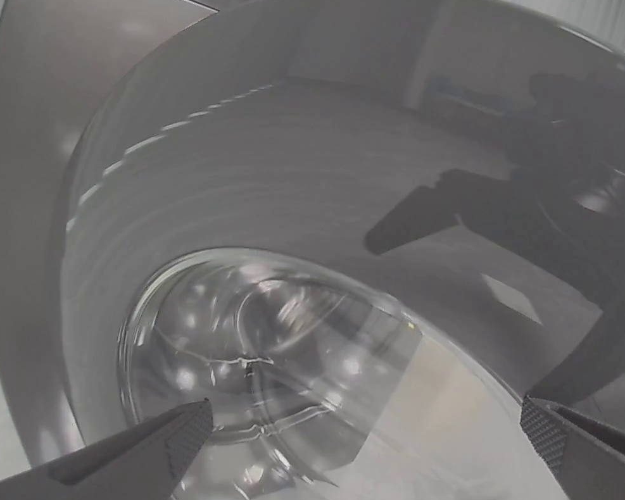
<question>How far do you reckon pixel (584, 6) is from pixel (107, 88) in m? A rough figure will do.</question>
<answer>2.16 m</answer>
<question>How far back from the lens is pixel (92, 14) in m? A rough figure will do.</question>
<answer>0.17 m</answer>
<question>Can you estimate how far pixel (157, 23) is from pixel (102, 0) in m? A rough figure will do.</question>
<answer>0.04 m</answer>
<question>Give the depth of pixel (90, 50) relative to the camera. [m] A rough figure will do.</question>
<answer>0.18 m</answer>
<question>Please report how much more distance separates the camera from pixel (584, 6) than from pixel (107, 88). [m] A rough figure will do.</question>
<answer>0.91 m</answer>
